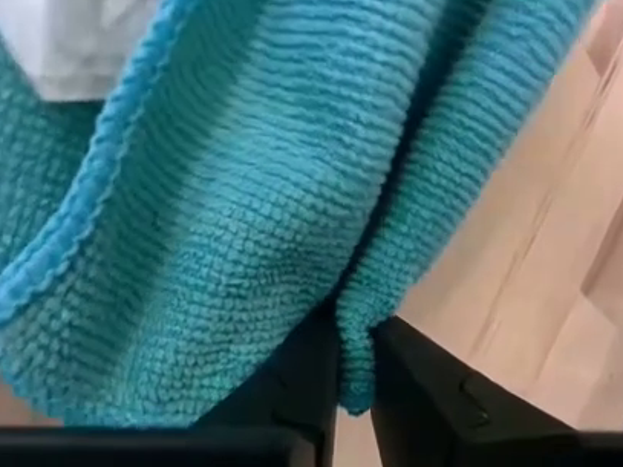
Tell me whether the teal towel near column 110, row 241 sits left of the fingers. yes
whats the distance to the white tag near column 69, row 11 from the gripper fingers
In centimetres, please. 8.0cm
